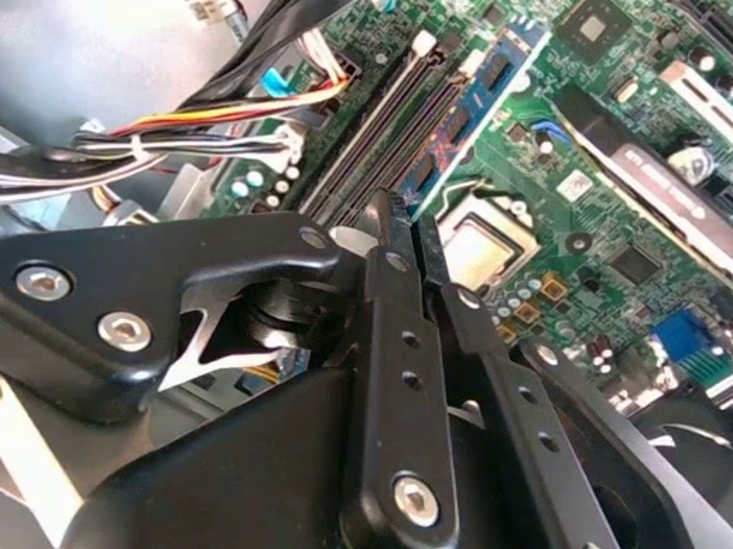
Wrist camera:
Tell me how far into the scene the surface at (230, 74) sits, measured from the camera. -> Roughly 186 mm.
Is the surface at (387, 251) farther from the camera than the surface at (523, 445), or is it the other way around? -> I'd go with the surface at (387, 251).
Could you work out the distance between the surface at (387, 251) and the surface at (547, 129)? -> It's about 134 mm.
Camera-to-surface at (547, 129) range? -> 233 mm.
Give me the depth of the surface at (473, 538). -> Approximately 74 mm.
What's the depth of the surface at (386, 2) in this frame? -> About 219 mm.
